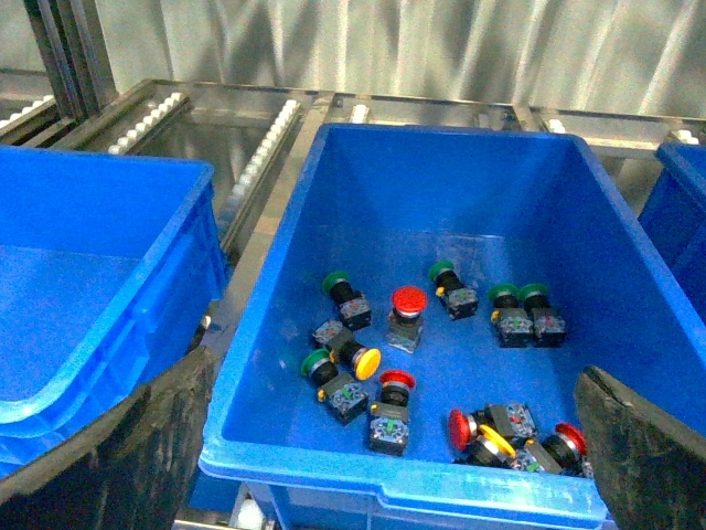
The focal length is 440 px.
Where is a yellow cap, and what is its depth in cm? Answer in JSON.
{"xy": [367, 361], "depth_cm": 47.0}
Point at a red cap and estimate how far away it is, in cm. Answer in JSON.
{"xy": [408, 299], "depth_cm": 52.0}
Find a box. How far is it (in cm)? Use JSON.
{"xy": [67, 409], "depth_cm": 29.4}
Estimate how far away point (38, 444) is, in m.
0.298
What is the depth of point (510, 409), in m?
0.420
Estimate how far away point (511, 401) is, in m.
0.470
